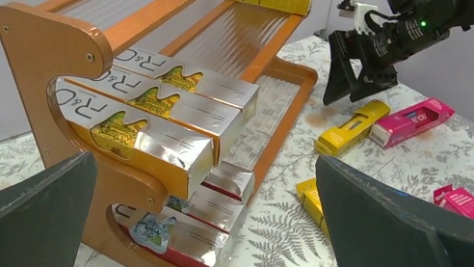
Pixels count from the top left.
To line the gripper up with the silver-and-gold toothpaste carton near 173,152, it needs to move 2.8 centimetres left.
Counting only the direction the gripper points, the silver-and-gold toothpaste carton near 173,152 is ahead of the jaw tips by 9.9 centimetres.
